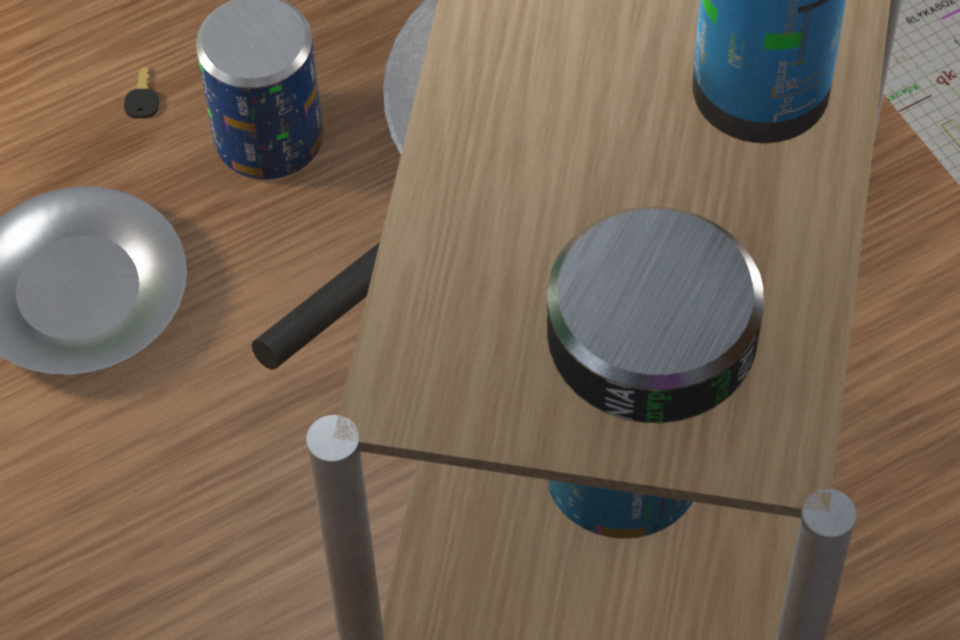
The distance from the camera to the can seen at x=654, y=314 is 1.0m.
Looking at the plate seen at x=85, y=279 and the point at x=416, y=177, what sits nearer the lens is the point at x=416, y=177.
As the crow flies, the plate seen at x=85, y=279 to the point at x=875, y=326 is 0.5m.
